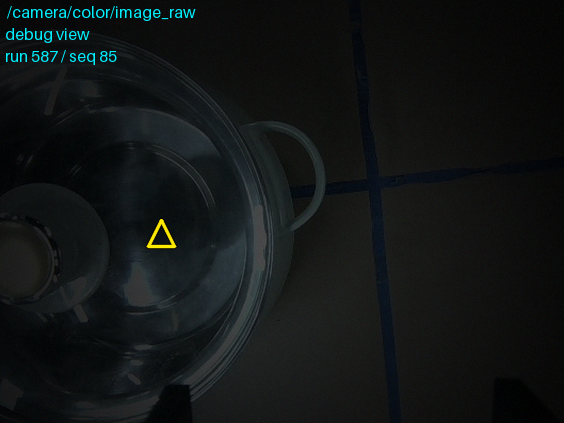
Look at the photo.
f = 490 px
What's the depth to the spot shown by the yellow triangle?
About 392mm
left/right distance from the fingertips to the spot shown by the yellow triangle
125mm to the left
